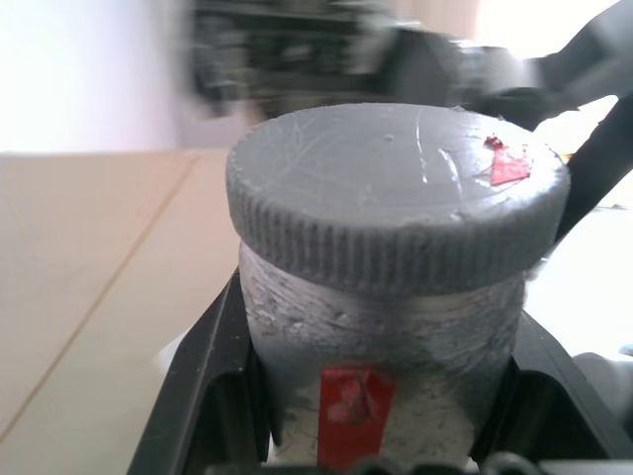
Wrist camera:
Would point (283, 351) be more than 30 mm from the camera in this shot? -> yes
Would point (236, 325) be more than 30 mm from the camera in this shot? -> yes
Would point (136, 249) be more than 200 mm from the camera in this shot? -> yes
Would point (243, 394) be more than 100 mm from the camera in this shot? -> no
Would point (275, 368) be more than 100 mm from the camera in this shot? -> no
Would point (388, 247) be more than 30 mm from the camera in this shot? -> yes
